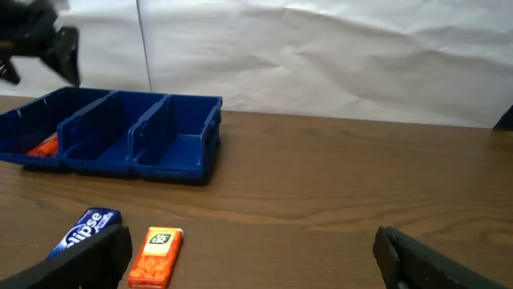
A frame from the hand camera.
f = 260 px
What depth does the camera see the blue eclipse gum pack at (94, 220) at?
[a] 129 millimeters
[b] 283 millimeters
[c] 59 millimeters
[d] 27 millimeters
[b]
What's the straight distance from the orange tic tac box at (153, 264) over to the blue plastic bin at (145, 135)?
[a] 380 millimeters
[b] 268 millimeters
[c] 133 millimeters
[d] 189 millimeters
[d]
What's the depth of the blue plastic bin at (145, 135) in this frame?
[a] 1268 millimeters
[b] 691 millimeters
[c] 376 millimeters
[c]
